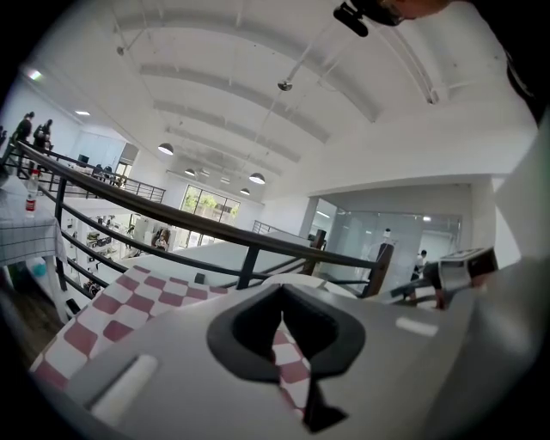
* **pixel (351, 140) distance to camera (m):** 2.24
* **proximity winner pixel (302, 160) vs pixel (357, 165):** pixel (357, 165)
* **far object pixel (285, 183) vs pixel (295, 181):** pixel (285, 183)
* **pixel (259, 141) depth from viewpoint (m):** 3.67
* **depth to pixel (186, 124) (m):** 3.20
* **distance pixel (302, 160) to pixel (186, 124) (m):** 4.12
